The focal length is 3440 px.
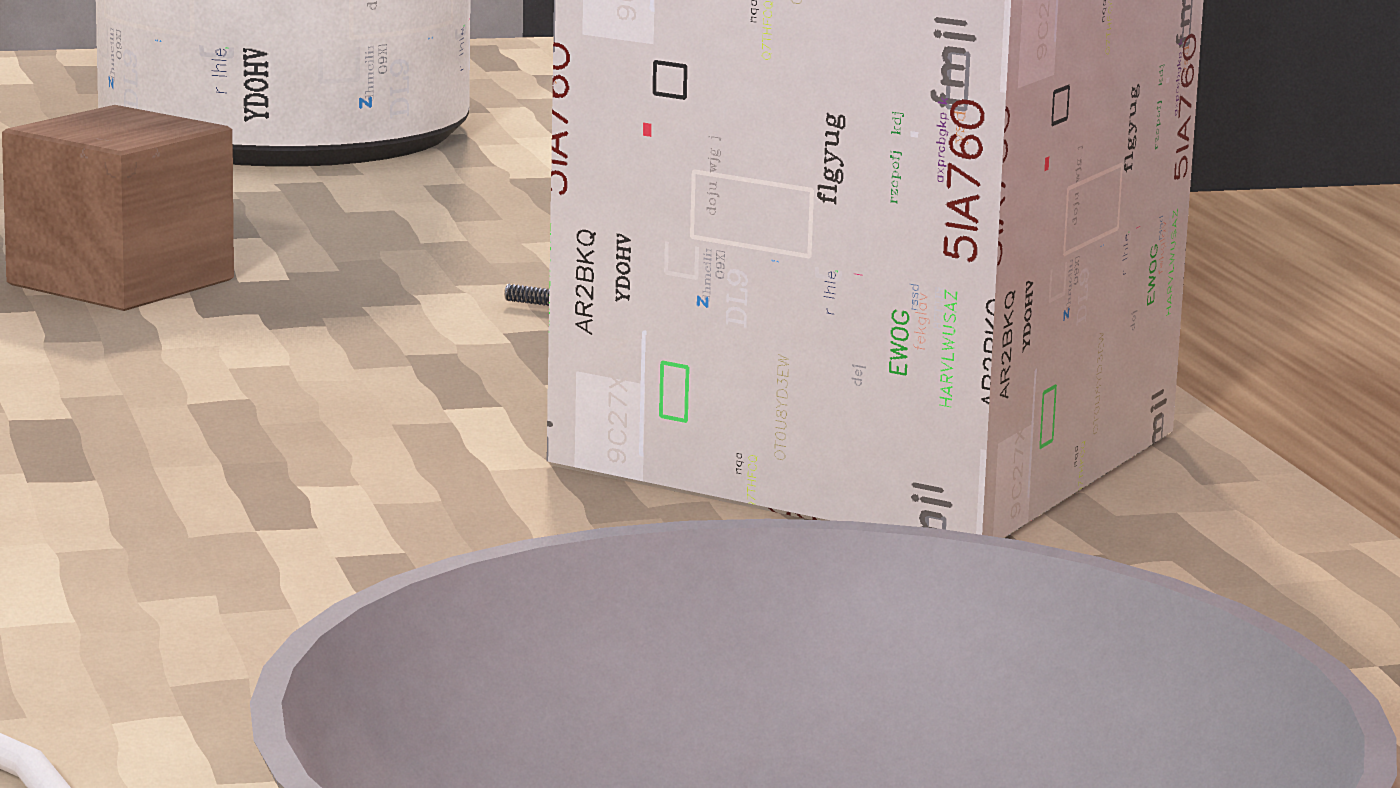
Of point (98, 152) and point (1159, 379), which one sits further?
point (98, 152)

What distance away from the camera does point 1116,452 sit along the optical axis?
49.0 centimetres

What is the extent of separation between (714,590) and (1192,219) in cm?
28.4

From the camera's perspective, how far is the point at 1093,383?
18.83 inches

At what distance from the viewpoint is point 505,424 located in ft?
1.66

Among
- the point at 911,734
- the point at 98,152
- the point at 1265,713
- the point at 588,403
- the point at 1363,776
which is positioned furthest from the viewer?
the point at 98,152

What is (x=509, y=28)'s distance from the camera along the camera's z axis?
3.43 metres

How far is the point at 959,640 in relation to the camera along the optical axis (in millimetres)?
376

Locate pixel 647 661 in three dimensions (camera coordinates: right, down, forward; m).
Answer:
(-0.006, 0.029, 0.374)

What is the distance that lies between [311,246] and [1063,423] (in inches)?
7.07

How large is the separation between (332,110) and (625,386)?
19.8cm

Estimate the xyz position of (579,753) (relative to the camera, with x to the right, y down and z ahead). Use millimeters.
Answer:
(-13, 38, 364)

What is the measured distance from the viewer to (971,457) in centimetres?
45.1

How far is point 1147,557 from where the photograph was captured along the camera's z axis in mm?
456

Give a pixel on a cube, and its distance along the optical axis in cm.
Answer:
[118, 206], 55.4 cm

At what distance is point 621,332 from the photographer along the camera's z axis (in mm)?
475

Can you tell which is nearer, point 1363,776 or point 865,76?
point 1363,776

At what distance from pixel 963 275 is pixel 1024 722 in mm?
92
